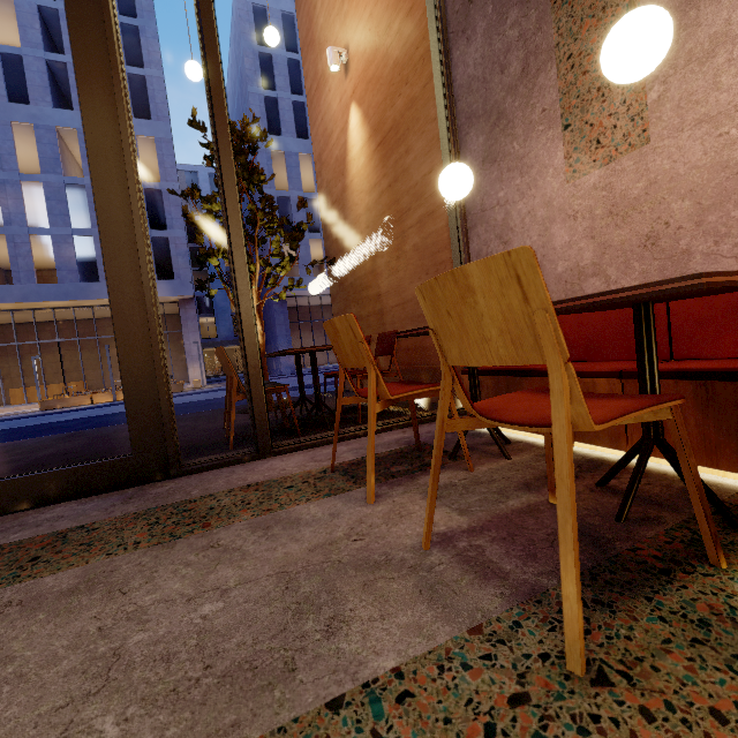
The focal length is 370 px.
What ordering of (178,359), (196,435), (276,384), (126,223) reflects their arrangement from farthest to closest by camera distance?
(178,359) → (196,435) → (276,384) → (126,223)

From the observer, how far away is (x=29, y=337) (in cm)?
2692

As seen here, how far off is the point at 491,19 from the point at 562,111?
1.12 meters

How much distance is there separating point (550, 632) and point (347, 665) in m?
0.46

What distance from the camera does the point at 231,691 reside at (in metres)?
0.77

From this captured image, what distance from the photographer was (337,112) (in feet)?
18.5

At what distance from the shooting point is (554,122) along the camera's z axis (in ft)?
8.05

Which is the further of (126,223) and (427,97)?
(427,97)

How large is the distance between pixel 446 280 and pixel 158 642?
1.18 metres

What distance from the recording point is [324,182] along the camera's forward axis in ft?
21.3

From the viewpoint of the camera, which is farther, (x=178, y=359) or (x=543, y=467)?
(x=178, y=359)

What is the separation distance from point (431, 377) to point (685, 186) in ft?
8.82

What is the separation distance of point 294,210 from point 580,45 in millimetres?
27205

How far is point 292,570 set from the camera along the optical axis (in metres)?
1.19

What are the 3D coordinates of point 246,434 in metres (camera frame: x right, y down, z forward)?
(-1.21, 0.64, 3.63)

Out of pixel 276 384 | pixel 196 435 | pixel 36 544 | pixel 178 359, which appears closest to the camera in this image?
pixel 36 544

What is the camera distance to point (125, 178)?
2312 mm

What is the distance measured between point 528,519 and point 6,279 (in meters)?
37.0

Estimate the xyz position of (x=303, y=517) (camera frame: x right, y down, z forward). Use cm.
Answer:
(-28, 64, 158)

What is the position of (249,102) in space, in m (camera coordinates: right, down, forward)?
(-8.29, -18.55, 25.64)

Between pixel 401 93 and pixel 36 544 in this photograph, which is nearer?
pixel 36 544

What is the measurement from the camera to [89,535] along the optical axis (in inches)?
65.1

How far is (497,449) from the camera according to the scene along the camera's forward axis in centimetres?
221
